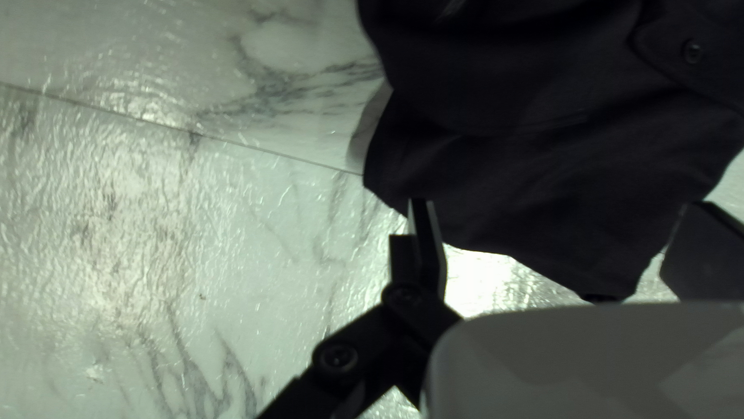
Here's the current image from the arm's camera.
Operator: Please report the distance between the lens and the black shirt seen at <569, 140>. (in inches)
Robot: 9.4
